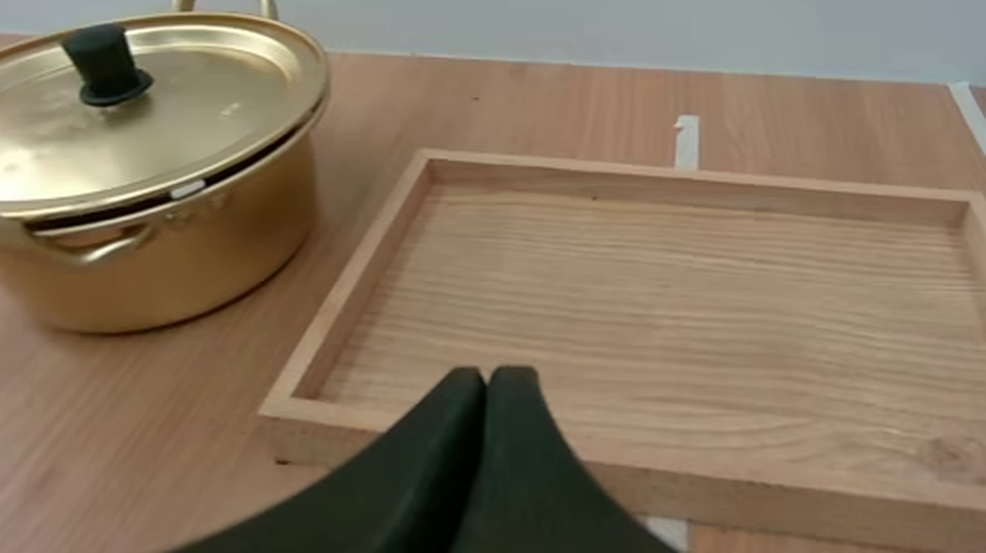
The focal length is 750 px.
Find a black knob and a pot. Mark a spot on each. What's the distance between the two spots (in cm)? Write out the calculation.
Black knob: at (100, 54), depth ≈ 28.6 cm
Pot: at (138, 169), depth ≈ 26.2 cm
Gap across the image ≈ 5.4 cm
Depth gap = 28.6 − 26.2 = 2.4 cm
Total distance = √(gap across the image² + depth gap²) = √(5.4² + 2.4²) = 5.9 cm
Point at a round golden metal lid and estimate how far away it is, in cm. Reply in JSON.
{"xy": [240, 79], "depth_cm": 32.3}
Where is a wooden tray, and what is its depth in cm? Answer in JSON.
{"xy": [797, 356], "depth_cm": 27.1}
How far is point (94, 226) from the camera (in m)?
0.243
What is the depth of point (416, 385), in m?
0.264
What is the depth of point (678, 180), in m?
0.340
